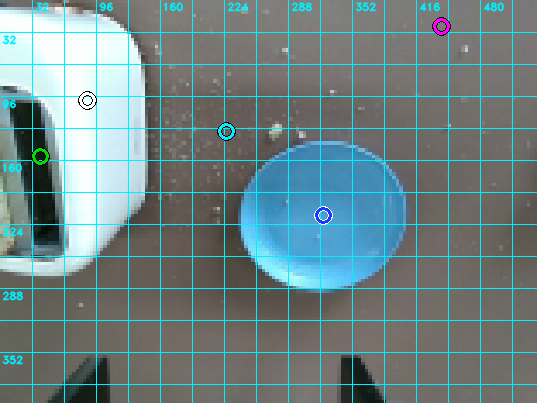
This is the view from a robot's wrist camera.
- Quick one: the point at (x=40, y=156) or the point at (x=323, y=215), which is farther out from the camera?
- The point at (x=323, y=215)
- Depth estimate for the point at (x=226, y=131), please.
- 45 centimetres
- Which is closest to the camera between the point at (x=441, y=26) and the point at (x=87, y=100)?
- The point at (x=87, y=100)
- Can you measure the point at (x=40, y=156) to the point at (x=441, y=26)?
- 41 centimetres
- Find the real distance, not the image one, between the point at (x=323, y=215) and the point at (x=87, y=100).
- 30 centimetres
